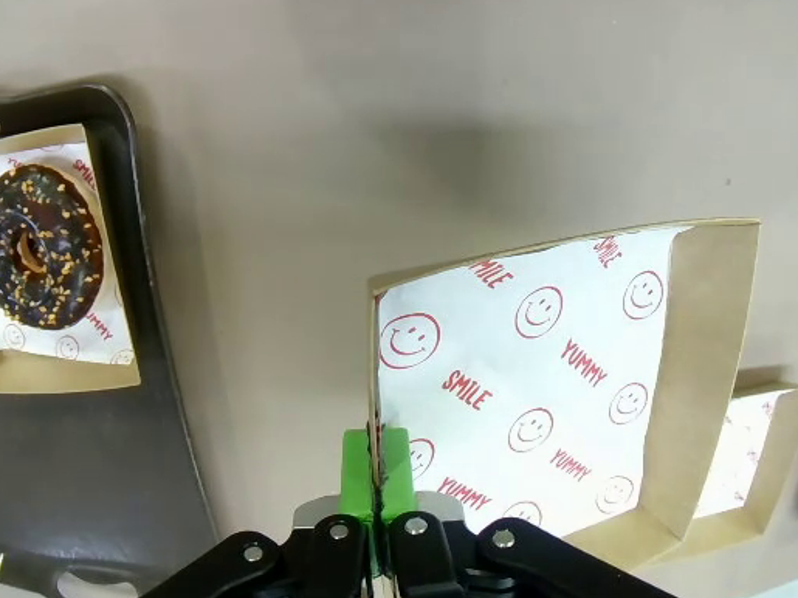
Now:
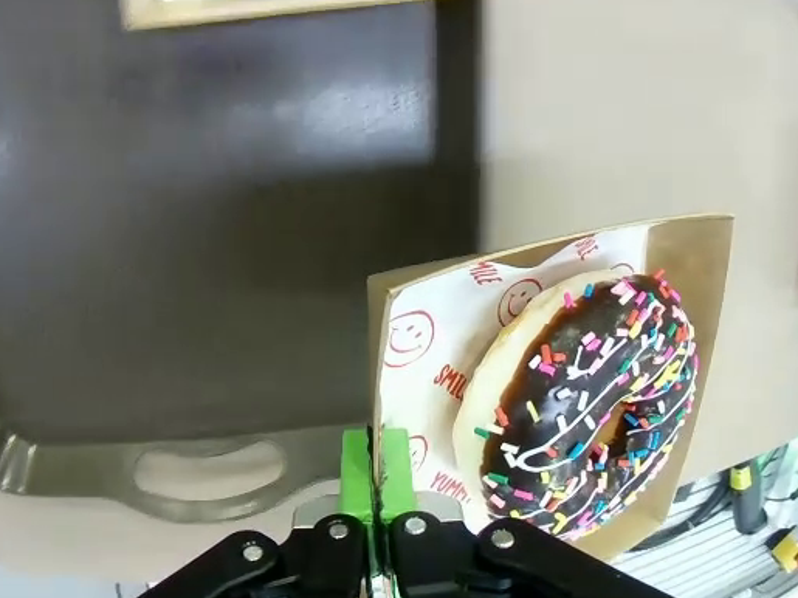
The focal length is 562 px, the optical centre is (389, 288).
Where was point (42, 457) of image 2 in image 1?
[6, 562]
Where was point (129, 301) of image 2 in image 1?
[36, 497]
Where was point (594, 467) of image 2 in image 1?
out of view
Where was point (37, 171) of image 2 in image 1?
out of view
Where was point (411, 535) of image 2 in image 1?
on the gripper
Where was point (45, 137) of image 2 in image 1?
out of view
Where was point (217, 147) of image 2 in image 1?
[60, 431]
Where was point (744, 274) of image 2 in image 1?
hidden
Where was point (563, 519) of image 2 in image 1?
out of view
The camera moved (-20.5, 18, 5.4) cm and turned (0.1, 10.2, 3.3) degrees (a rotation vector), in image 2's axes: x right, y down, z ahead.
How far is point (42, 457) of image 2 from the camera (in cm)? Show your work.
Same point in image 1: (6, 562)
Lens distortion: too large to triangulate
Depth ~ 27.4 cm
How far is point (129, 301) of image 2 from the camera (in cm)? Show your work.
Same point in image 1: (36, 497)
Lens distortion: too large to triangulate
Depth ~ 25.9 cm
